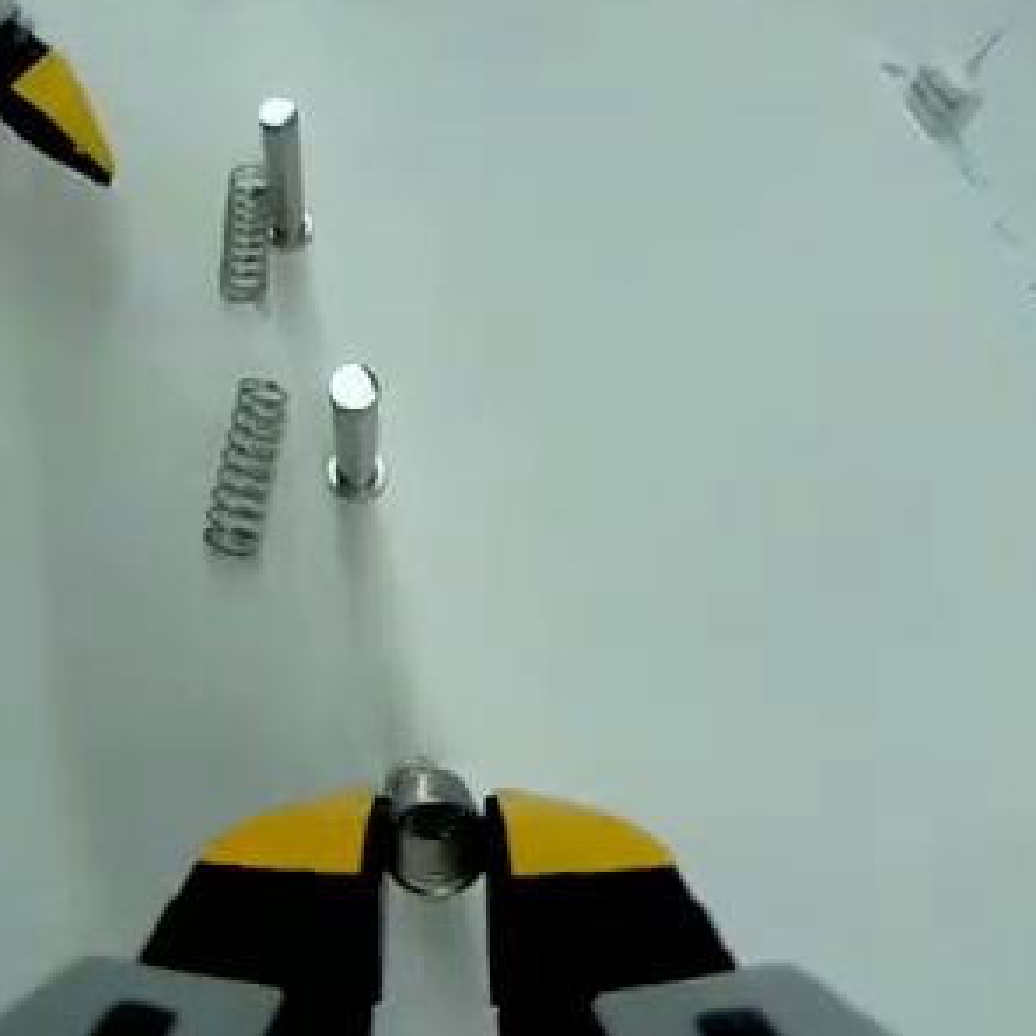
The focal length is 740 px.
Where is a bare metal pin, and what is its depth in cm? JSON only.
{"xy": [351, 390], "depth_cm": 16.7}
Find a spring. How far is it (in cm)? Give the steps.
Pixel: (260, 404)
Edge pixels: (229, 556), (264, 381)
Apparent size = sqrt((264 - 229)^2 + (556 - 381)^2) = 178 px
Actual size: about 5.4 cm
Distance from the camera = focal length * actual size / apparent size = 740 * 5.4 / 178 = 22.4 cm
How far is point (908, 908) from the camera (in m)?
0.18
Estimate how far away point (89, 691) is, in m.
0.19
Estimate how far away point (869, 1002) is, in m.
0.17
